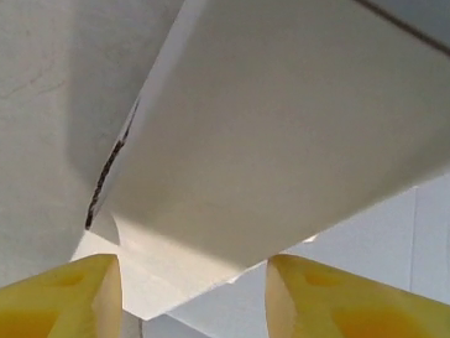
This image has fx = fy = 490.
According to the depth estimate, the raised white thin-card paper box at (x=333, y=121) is six centimetres from the camera.
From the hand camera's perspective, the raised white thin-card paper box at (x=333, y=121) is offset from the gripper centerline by five centimetres up.
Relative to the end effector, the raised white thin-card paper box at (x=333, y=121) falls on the right.
